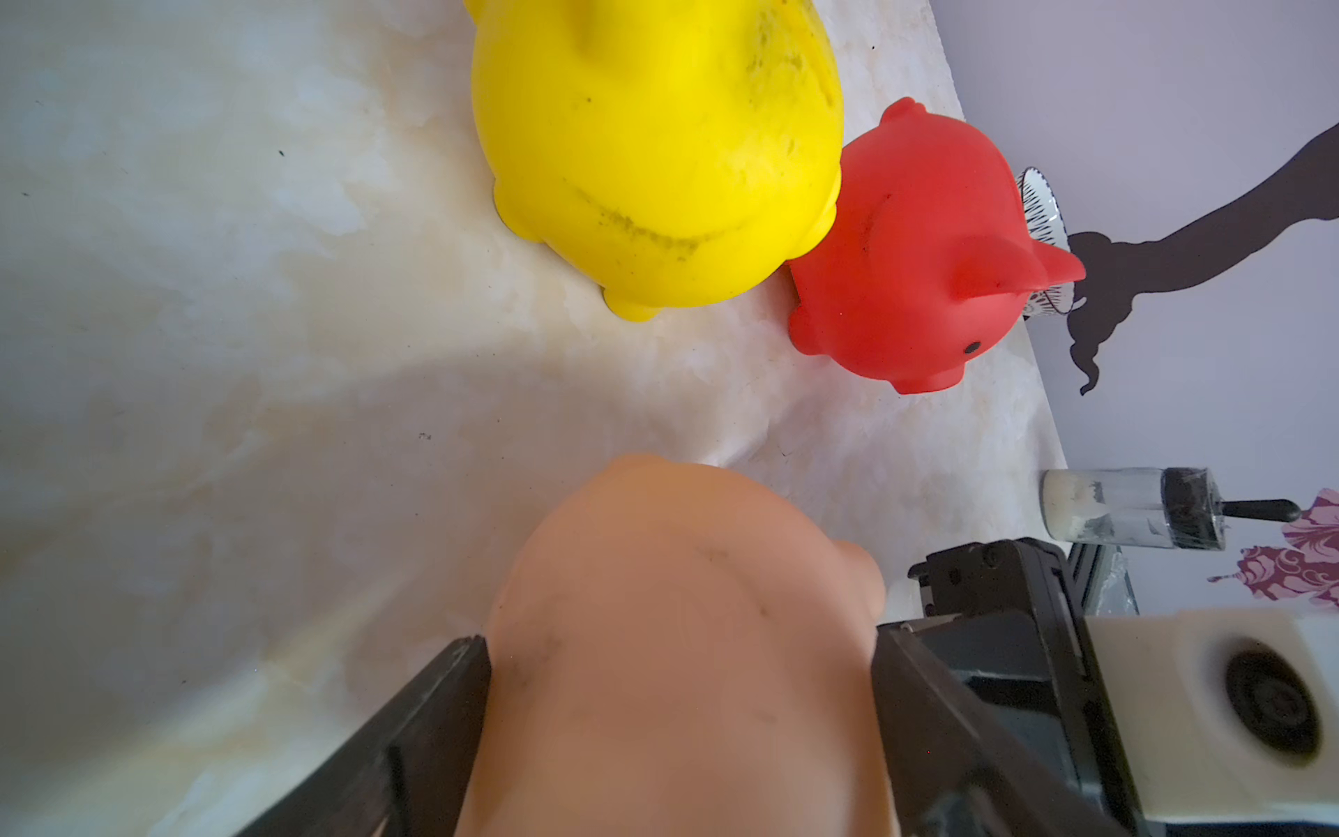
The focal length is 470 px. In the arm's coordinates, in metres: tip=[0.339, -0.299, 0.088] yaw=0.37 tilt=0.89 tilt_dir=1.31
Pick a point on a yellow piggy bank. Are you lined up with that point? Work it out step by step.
Yellow piggy bank: pixel (657, 114)
Going straight down, the gripper lands at: (674, 666)
Gap right in the picture ≈ -0.009 m
Gap up in the picture ≈ 0.112 m
Picture right, in the arm's axes = (cos(yaw), sin(yaw)) = (cos(0.37), sin(0.37)) = (0.932, 0.362)
Picture up, in the arm's axes = (-sin(yaw), cos(yaw)) = (-0.362, 0.932)
Move = gap right * picture right + gap up * picture up = -0.009 * (0.932, 0.362) + 0.112 * (-0.362, 0.932) = (-0.049, 0.101) m
New position = tip + move = (0.339, -0.299) + (-0.049, 0.101) = (0.290, -0.198) m
Distance to move = sqrt((-0.049)^2 + 0.101^2) = 0.112 m
Lined up (within 0.02 m)? 0.112 >= 0.02, so no
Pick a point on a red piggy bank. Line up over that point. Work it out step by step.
Red piggy bank: pixel (927, 266)
Going straight down, the gripper lands at: (674, 666)
Gap right in the picture ≈ 0.127 m
Gap up in the picture ≈ 0.119 m
Picture right, in the arm's axes = (cos(yaw), sin(yaw)) = (cos(0.37), sin(0.37)) = (0.932, 0.362)
Picture up, in the arm's axes = (-sin(yaw), cos(yaw)) = (-0.362, 0.932)
Move = gap right * picture right + gap up * picture up = 0.127 * (0.932, 0.362) + 0.119 * (-0.362, 0.932) = (0.075, 0.157) m
New position = tip + move = (0.339, -0.299) + (0.075, 0.157) = (0.414, -0.142) m
Distance to move = sqrt(0.075^2 + 0.157^2) = 0.174 m
Lined up to begin with (within 0.02 m)? 0.174 >= 0.02, so no
